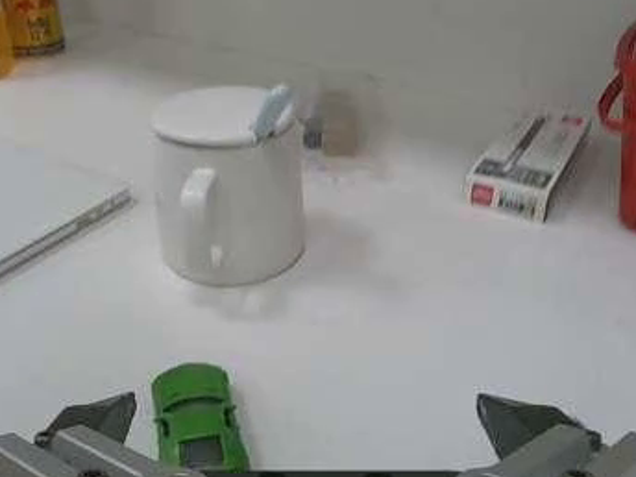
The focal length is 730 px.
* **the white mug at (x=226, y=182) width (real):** 0.085 metres
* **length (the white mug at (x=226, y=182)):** 0.120 metres
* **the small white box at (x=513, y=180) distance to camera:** 0.495 metres
